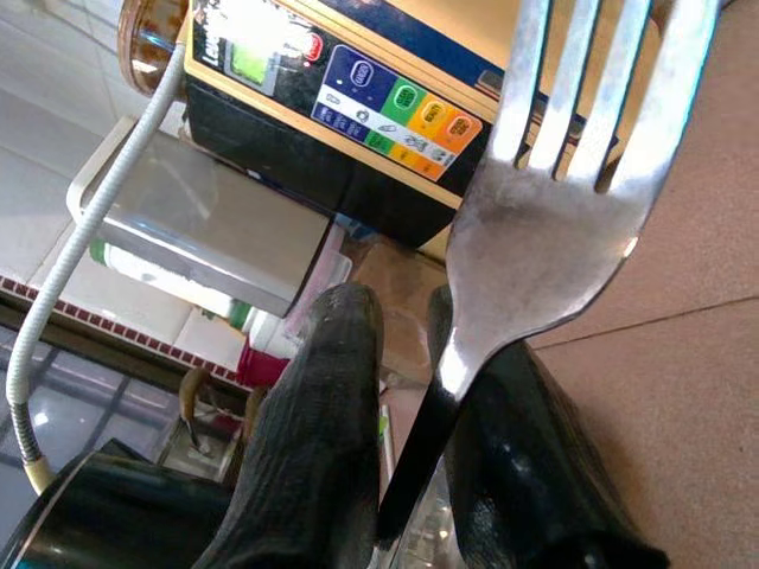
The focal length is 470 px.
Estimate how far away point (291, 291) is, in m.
0.422
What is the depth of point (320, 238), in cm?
43.4
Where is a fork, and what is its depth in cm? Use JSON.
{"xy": [539, 242], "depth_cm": 7.0}
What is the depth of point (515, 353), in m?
0.071
